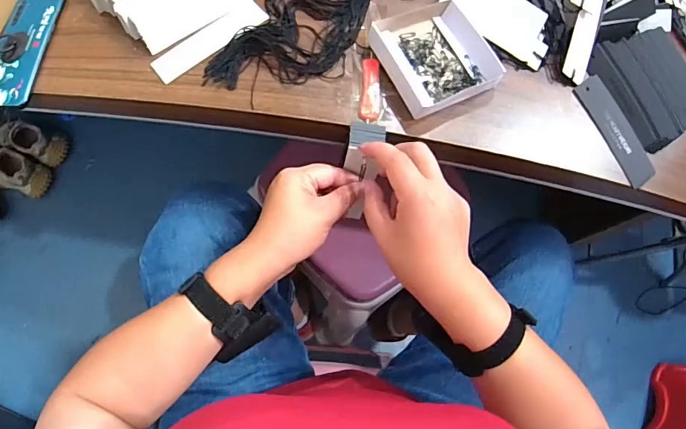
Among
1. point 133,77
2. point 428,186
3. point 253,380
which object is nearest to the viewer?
point 428,186

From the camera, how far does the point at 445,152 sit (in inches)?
16.57

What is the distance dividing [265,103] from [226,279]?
6.49 inches

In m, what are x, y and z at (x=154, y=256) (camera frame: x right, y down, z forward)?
(-0.224, 0.051, 0.515)

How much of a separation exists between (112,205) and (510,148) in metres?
1.04

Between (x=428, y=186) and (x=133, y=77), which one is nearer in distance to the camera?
(x=428, y=186)

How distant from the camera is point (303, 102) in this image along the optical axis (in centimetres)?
41.5

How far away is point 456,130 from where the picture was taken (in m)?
0.42

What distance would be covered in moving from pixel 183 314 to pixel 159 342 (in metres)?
0.03

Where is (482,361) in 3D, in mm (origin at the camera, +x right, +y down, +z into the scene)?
(121, 118, 357)

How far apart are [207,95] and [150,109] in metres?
0.06

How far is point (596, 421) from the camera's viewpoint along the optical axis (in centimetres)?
34.2

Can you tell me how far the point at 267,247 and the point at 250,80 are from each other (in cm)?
16.0

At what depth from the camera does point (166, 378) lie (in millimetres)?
343

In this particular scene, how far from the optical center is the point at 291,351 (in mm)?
546

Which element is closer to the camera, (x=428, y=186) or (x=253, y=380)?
(x=428, y=186)

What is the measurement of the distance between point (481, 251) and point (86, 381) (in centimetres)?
49.2

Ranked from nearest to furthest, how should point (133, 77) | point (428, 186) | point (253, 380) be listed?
point (428, 186) → point (133, 77) → point (253, 380)

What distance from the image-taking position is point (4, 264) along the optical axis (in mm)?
1043

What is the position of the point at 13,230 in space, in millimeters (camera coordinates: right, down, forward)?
(-933, 50, 1067)

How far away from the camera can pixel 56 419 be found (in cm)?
27.3

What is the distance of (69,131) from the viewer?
1.11 meters
